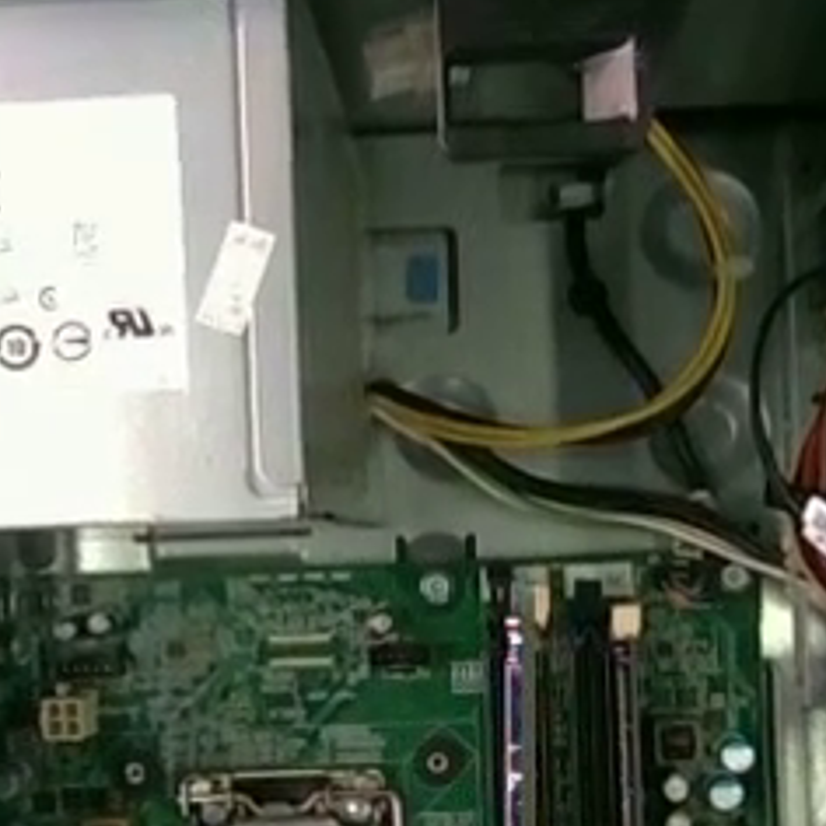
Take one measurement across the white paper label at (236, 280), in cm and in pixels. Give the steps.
Real span ≈ 1.6 cm
Edges: (218, 331), (256, 229)
Span in the image = √((256 − 218)² + (331 − 229)²) = 109 px
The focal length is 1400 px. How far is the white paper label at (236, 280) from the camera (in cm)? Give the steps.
Distance = focal length × real span ÷ span in the image = 1400 × 1.6 ÷ 109 = 20.6 cm
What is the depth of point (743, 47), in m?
0.268
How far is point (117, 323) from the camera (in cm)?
20.0
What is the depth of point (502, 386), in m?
0.349
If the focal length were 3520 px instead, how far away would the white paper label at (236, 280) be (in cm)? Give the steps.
Distance = focal length × real span ÷ span in the image = 3520 × 1.6 ÷ 109 = 51.7 cm
